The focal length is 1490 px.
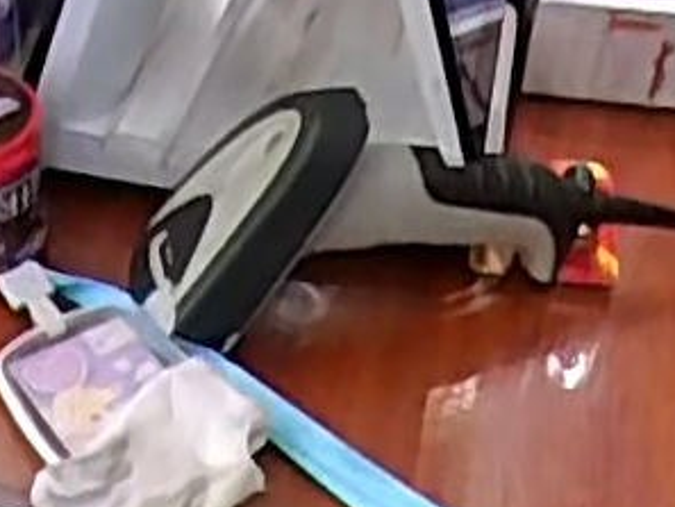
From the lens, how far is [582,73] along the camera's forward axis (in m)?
0.76

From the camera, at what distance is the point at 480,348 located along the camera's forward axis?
67.9 cm

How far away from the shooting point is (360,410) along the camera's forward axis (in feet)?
2.23

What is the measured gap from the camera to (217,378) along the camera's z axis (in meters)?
0.56

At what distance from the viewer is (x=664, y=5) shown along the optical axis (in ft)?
2.40

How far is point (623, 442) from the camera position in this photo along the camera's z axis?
0.61 m

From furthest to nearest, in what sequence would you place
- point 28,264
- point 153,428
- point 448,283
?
point 448,283, point 28,264, point 153,428

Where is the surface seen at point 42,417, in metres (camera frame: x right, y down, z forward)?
(-0.115, 0.064, 0.570)

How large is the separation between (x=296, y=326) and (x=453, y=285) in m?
0.07

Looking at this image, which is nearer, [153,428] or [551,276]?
[153,428]

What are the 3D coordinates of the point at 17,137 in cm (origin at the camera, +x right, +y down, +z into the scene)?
(-12.6, -4.6, 57.8)

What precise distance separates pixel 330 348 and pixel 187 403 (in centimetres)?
12.4

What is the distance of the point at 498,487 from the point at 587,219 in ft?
0.45

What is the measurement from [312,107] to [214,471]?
144mm

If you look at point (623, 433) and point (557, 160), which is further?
point (557, 160)

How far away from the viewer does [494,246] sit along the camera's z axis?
2.147ft

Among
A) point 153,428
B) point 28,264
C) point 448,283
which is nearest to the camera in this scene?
point 153,428

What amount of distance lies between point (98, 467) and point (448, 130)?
0.555ft

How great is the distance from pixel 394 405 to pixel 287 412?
120 millimetres

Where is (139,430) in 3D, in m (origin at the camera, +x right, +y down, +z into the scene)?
(-0.073, 0.066, 0.550)

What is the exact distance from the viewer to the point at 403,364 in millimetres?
677

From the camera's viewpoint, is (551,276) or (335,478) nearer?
(335,478)

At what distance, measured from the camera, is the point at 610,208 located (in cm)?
65.0
